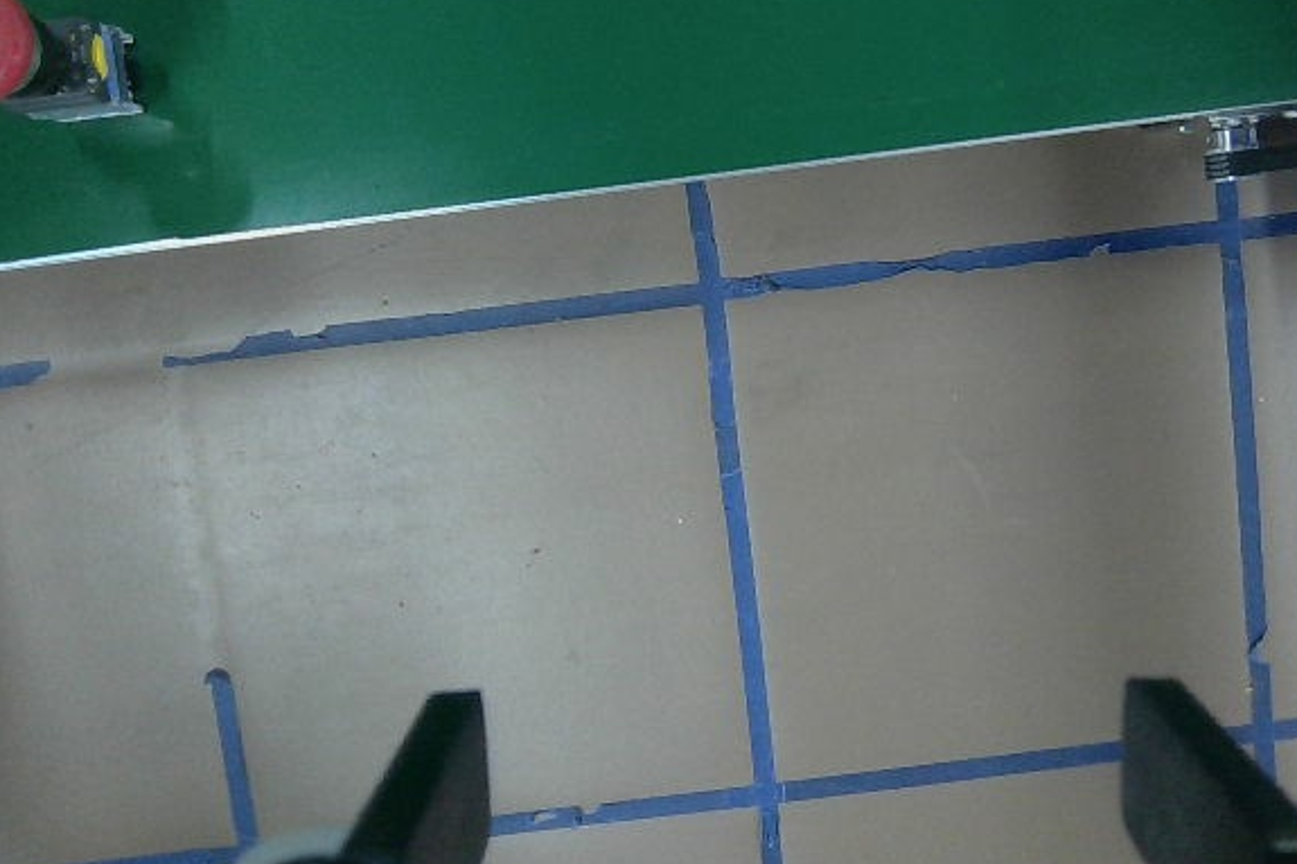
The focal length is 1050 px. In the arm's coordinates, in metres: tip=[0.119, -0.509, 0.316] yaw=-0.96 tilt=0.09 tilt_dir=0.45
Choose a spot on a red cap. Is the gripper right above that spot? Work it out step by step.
Red cap: pixel (16, 37)
Spot straight below the gripper: (739, 442)
Offset right in the picture ≈ -0.233 m
Offset up in the picture ≈ 0.154 m
Picture right, in the arm's axes = (cos(yaw), sin(yaw)) = (cos(-0.96), sin(-0.96)) = (0.574, -0.819)
Picture up, in the arm's axes = (-sin(yaw), cos(yaw)) = (0.819, 0.574)
Move = offset right × picture right + offset up × picture up = -0.233 × (0.574, -0.819) + 0.154 × (0.819, 0.574) = (-0.008, 0.279) m
Goal = tip + move = (0.119, -0.509) + (-0.008, 0.279) = (0.111, -0.230) m
Length of the move = √((-0.008)² + 0.279²) = 0.279 m
Lined up (within 0.02 m)? 0.279 ≥ 0.02, so no
